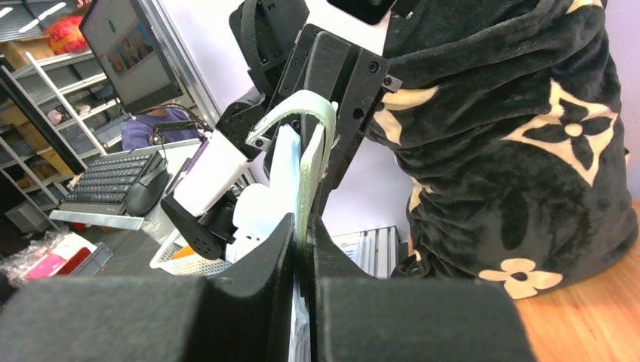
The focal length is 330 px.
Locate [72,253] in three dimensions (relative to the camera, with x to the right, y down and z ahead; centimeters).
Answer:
(-231.5, 70.8, 304.8)

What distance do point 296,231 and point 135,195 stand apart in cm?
51.7

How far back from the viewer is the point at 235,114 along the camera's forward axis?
334mm

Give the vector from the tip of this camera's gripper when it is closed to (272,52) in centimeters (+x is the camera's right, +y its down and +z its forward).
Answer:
(-3.3, -12.9, 13.0)

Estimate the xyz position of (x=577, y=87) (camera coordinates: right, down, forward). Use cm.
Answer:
(31.5, -11.0, 38.8)

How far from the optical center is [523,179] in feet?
1.401

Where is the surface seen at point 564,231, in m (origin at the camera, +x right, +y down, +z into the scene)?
(0.342, 0.073, 0.443)

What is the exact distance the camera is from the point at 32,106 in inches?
141.00

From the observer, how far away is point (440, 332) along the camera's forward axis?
0.101ft

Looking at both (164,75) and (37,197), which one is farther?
(37,197)

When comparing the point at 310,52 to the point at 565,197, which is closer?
the point at 310,52

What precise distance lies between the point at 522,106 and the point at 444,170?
0.128 m

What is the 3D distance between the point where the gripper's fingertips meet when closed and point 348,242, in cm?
68.9

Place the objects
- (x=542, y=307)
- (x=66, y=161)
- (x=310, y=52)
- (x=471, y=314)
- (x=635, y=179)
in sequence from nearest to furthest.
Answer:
1. (x=471, y=314)
2. (x=310, y=52)
3. (x=542, y=307)
4. (x=635, y=179)
5. (x=66, y=161)

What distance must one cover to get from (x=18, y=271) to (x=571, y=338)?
12.613 feet

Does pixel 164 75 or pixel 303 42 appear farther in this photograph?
pixel 164 75

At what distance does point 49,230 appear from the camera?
3579 mm

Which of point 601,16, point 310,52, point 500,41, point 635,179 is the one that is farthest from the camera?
point 635,179

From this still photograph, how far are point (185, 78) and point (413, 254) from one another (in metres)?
0.599

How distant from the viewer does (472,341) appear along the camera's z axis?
0.100 ft

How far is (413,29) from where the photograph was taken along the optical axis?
39.8 centimetres

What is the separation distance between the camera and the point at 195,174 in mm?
426

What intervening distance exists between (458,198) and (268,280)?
1.508 ft

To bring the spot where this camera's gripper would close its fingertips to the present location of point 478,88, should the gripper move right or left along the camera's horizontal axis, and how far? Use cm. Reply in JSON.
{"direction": "right", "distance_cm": 20.0}

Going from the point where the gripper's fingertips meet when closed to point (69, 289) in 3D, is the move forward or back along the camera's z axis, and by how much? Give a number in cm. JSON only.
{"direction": "back", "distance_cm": 11.6}

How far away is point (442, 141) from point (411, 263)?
11.56 inches

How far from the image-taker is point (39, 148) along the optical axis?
3840 mm
